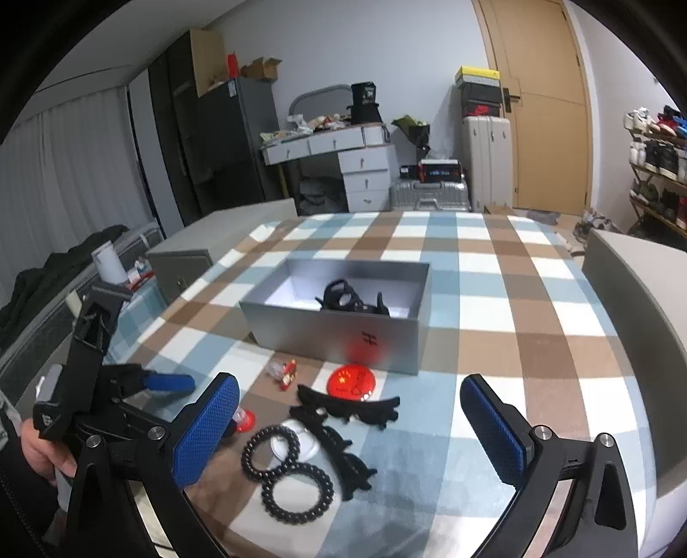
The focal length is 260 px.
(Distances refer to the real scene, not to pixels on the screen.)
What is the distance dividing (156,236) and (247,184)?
2.812 feet

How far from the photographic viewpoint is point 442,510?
0.123 metres

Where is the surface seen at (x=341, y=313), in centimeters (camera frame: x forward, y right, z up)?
(21.3, -0.8, -1.2)

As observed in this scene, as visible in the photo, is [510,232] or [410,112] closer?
[510,232]

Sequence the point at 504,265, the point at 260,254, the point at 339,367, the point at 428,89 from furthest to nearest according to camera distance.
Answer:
the point at 428,89 > the point at 260,254 > the point at 504,265 > the point at 339,367

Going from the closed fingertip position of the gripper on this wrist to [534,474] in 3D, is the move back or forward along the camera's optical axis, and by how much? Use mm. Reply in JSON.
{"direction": "back", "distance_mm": 83}

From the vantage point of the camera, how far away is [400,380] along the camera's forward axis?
22.4 centimetres

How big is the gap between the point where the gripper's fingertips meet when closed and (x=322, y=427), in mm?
85

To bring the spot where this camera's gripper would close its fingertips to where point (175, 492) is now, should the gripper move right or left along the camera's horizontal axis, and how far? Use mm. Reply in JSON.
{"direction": "left", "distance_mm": 44}

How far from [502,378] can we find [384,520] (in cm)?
15.3

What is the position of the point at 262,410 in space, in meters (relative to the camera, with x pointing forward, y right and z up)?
(0.216, -0.081, -0.101)

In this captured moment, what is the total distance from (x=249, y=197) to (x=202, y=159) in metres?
0.707

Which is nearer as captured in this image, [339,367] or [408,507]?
[408,507]

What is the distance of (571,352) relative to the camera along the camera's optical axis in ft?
0.647

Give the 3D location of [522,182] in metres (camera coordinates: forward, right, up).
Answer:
(1.679, 1.397, 0.945)

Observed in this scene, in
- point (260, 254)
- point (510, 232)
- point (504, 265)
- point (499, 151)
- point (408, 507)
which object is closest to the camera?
point (408, 507)

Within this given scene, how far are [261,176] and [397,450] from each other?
7.036 feet

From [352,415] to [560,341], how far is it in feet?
0.742

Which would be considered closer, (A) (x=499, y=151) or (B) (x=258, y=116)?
(A) (x=499, y=151)

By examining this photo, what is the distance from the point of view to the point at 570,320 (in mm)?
231

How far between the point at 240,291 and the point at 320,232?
25.1 cm

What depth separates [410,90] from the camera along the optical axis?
5.043ft

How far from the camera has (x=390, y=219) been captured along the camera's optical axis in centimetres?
59.1

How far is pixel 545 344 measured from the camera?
21.6 centimetres

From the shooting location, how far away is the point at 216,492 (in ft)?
0.478

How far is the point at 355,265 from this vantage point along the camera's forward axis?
29.4cm

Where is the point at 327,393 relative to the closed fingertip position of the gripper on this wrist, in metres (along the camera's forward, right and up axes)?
(0.095, -0.022, -0.048)
